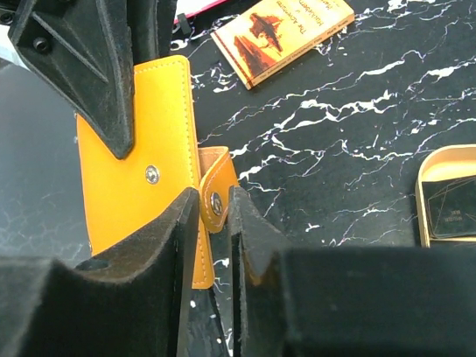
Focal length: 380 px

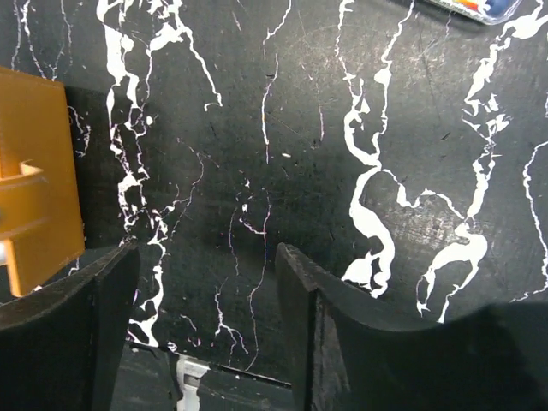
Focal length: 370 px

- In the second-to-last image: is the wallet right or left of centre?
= left
